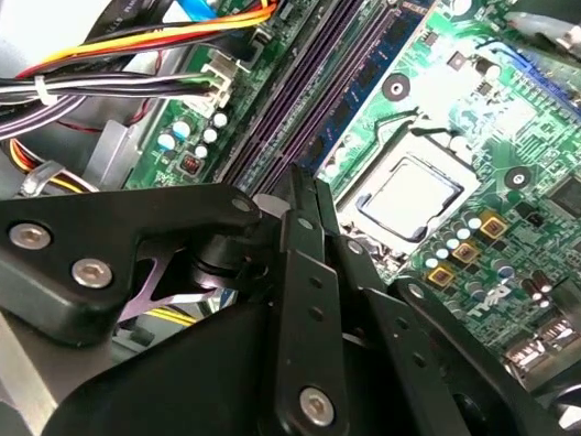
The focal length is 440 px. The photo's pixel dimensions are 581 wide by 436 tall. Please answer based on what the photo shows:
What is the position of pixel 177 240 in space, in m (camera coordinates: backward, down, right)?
(-0.097, 0.005, -0.025)

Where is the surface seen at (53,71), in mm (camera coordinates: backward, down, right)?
(-137, -48, -77)

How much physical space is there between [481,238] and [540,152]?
0.050 m

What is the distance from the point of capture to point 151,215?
0.092m

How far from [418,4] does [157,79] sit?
0.099m

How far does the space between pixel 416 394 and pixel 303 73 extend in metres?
0.141

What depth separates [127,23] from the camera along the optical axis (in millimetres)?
133

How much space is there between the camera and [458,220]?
8.67 inches

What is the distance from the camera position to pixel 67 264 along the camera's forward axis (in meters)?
0.069

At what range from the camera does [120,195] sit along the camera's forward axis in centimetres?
9.2

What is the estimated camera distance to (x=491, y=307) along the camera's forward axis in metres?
0.251

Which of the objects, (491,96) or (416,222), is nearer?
(491,96)

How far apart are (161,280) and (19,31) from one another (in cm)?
16.7

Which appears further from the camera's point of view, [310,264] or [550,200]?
[550,200]

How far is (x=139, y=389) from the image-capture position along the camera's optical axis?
5.9 centimetres

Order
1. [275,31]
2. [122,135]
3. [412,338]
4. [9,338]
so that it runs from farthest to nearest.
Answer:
[122,135] → [275,31] → [412,338] → [9,338]

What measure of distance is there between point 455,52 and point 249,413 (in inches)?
6.69

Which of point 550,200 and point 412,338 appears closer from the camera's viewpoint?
point 412,338

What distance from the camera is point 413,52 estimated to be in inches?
7.20

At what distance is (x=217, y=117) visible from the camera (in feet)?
0.612

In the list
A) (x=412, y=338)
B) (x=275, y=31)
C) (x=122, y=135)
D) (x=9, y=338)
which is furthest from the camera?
(x=122, y=135)

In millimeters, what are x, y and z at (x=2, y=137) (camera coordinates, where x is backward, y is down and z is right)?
(-146, -28, -100)

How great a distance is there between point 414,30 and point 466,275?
135 millimetres
